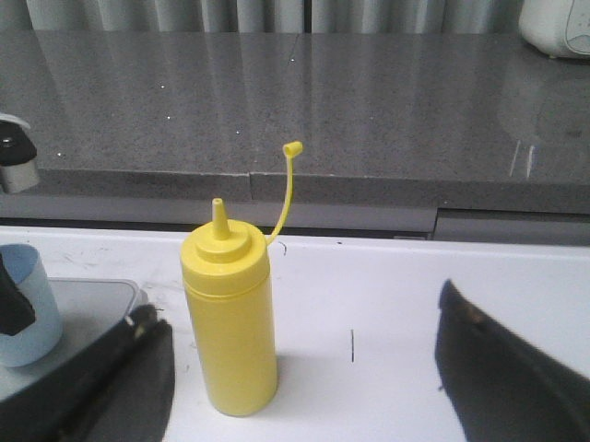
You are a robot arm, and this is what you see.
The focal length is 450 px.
What translation, in m, carries the fingertip point onto the cup? Express it along the camera axes: x right, y up, z backward.
(-0.214, -0.077, -0.241)
Relative to the camera, what is the 3D location of the bottle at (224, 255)? Give three values in m along the axes x right, y up, z backward.
(-0.044, -0.029, -0.294)
